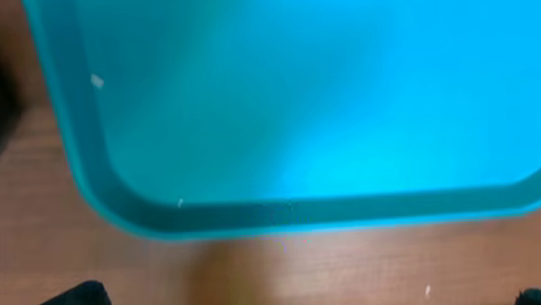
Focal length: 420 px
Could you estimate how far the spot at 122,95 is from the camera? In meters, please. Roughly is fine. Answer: 0.22 m
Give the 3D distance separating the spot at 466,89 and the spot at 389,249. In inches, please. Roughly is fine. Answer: 5 in
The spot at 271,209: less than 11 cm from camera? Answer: no
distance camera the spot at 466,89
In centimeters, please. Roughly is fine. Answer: 23 cm
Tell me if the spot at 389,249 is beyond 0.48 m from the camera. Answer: no
